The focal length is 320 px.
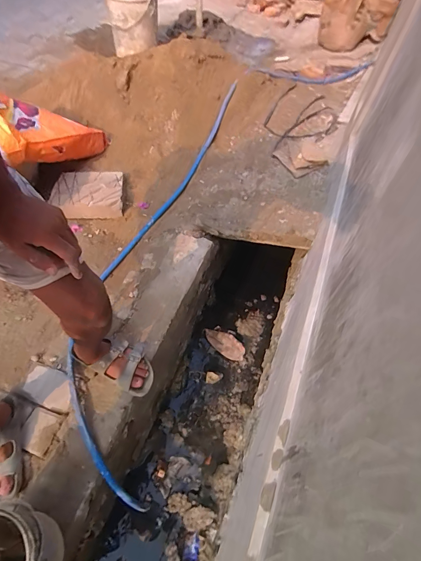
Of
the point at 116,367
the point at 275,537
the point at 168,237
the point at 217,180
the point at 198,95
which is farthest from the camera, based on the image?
the point at 198,95

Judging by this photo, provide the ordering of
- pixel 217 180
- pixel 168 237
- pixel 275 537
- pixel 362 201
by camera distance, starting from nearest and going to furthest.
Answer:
pixel 275 537 < pixel 362 201 < pixel 168 237 < pixel 217 180

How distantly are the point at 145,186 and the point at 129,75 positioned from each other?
51.9 centimetres

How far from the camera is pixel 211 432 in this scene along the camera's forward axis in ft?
3.70

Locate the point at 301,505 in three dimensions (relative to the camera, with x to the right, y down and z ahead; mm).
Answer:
(110, 277, 374)

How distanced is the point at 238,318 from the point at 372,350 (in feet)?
3.45

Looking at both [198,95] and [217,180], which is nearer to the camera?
[217,180]

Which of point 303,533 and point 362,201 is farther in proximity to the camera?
point 362,201

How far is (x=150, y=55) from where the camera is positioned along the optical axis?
148.2 centimetres

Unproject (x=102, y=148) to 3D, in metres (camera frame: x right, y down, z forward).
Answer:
(-0.452, -0.529, 1.348)

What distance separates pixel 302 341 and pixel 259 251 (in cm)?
85.9

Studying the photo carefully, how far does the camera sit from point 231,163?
135.1 cm

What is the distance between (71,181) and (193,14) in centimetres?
174.7

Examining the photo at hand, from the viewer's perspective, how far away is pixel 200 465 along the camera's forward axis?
1.05 metres

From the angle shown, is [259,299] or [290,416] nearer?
[290,416]

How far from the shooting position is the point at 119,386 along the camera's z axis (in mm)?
820

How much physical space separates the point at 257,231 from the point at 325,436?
0.83 m

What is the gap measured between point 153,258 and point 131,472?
2.345 feet

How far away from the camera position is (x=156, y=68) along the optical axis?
147.2cm

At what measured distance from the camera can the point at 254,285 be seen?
149.4cm

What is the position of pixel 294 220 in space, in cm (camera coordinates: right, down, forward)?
(27.7, -19.3, 112.4)

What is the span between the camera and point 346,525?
0.26 m

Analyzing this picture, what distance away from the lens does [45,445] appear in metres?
0.75
